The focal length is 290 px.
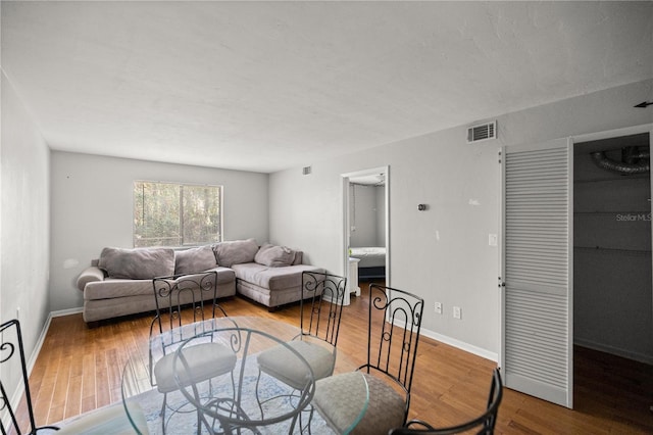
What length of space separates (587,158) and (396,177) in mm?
2013

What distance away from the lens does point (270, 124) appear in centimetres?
312

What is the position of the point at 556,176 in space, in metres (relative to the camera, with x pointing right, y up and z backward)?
(1.77, 0.32, -2.27)

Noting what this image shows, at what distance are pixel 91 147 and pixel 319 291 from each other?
392 centimetres

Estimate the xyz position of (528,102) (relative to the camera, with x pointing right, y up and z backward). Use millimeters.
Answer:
(1745, 994, -2543)

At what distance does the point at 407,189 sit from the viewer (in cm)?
366

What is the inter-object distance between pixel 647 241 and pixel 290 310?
4191mm

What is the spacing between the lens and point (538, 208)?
7.69 feet

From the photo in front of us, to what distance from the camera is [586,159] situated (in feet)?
10.4

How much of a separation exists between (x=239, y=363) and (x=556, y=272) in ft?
7.95

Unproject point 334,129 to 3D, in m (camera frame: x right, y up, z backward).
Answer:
(0.09, 1.00, -3.31)

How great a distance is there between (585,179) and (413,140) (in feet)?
6.06

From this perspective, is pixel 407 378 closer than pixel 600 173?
Yes

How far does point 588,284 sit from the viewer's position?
3.16 meters

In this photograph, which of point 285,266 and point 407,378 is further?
point 285,266

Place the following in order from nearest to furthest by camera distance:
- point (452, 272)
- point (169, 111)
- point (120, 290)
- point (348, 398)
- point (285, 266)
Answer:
point (348, 398) → point (169, 111) → point (452, 272) → point (120, 290) → point (285, 266)

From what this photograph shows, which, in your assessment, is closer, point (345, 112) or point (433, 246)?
point (345, 112)

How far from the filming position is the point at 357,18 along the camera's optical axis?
147cm

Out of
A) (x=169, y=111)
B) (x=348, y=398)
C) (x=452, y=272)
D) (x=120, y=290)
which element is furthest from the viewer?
(x=120, y=290)

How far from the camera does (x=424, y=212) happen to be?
11.4 ft

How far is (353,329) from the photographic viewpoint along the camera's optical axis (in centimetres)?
373

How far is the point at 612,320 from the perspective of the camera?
2971 mm

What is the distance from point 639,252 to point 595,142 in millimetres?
1190
